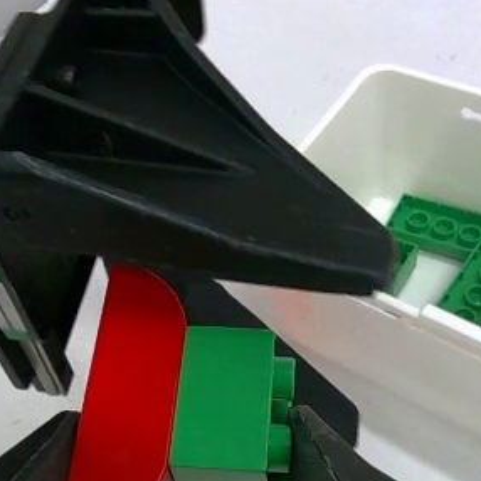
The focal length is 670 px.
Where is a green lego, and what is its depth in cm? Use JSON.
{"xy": [236, 391], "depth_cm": 13.3}
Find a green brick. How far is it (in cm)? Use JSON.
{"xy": [446, 231], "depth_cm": 39.8}
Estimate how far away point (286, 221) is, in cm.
12.9
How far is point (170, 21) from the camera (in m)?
0.149
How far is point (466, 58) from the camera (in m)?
0.490
